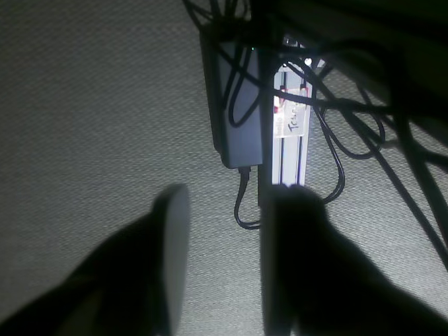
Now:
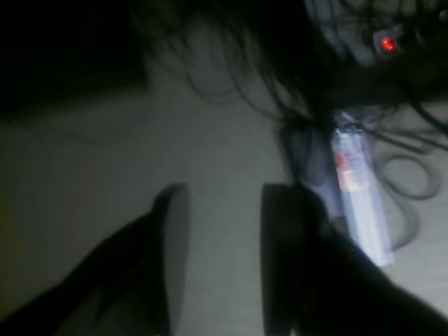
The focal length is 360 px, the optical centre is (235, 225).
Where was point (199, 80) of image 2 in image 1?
out of view
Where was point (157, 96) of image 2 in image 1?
out of view
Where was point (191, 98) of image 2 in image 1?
out of view
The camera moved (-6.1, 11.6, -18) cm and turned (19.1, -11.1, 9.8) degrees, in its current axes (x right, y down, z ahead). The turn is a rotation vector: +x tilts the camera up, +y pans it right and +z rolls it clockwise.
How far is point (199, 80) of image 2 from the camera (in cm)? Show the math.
Match in image 1: out of view, so can't triangulate
Depth by eye ≈ 21.9 cm
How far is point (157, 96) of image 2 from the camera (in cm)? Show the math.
Match in image 1: out of view, so can't triangulate
Depth by eye ≈ 22.1 cm
